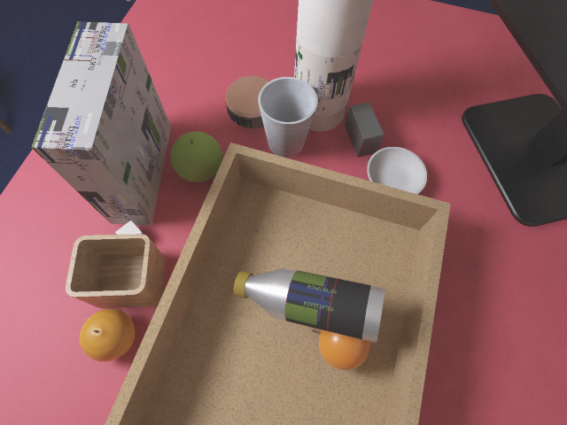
<question>Please estimate how far the spot at (117, 16) lies from the can at (245, 101).</question>
<answer>approx. 170.9 centimetres</answer>
<question>Depth reading at the can at (245, 101)?</question>
<answer>approx. 59.9 centimetres</answer>
<question>Give me the depth of the bowl at (398, 169).</question>
<answer>approx. 58.9 centimetres</answer>
<question>distance camera the spot at (4, 139)</question>
<answer>approx. 159.0 centimetres</answer>
